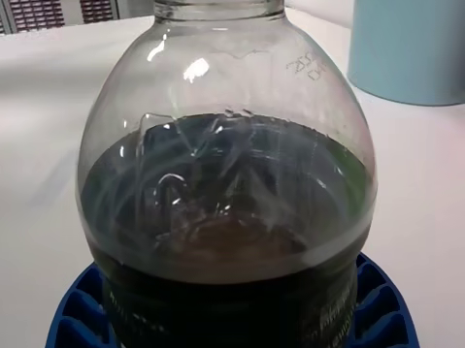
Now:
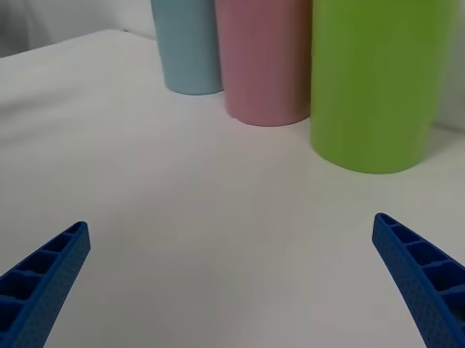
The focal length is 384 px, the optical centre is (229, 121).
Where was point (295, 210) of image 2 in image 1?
out of view
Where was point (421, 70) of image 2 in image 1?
out of view
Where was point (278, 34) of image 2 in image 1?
out of view
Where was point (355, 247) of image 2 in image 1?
out of view
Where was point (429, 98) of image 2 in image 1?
out of view
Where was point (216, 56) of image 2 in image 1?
out of view
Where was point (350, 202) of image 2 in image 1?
out of view
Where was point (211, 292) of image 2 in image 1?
out of view
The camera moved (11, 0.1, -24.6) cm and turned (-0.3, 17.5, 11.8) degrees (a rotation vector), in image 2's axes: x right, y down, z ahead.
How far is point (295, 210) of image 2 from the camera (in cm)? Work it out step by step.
In image 1: out of view, so can't triangulate
Depth by eye: about 41.4 cm
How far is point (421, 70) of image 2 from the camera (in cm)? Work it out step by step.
In image 1: out of view, so can't triangulate
Depth by eye: about 39.6 cm
